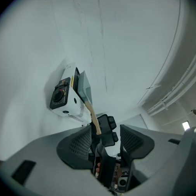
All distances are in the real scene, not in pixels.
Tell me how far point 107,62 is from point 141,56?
0.446 meters

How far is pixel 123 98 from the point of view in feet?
3.960

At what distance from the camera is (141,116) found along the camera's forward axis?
77.80 inches

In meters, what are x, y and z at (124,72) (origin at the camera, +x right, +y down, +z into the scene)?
(0.330, -0.326, 0.665)

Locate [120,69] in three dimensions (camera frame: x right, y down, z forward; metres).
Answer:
(0.260, -0.340, 0.621)

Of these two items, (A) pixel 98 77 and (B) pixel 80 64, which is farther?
(A) pixel 98 77

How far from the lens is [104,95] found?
964 mm

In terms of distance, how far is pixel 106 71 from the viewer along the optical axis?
2.013 ft

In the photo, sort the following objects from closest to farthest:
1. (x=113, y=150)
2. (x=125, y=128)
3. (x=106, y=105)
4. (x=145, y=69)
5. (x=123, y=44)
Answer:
(x=125, y=128) < (x=123, y=44) < (x=145, y=69) < (x=106, y=105) < (x=113, y=150)

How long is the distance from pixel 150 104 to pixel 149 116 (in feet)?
1.980

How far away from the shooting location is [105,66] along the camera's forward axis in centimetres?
56.4

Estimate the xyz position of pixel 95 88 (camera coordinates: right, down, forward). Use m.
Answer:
(-0.033, -0.137, 0.789)

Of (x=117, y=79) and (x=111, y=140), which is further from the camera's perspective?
(x=111, y=140)

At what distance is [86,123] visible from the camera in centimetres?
37.1

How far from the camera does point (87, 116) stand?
323 mm

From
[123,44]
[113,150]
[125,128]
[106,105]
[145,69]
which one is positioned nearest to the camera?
[125,128]

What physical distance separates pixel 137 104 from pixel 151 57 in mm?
1739

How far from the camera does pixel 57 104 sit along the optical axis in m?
0.177

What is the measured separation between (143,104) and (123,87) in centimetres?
196.7

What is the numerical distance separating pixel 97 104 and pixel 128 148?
1102 millimetres

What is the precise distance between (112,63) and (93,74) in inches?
9.08

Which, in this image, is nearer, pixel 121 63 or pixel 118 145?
pixel 121 63

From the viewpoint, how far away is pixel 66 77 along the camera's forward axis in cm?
26.4
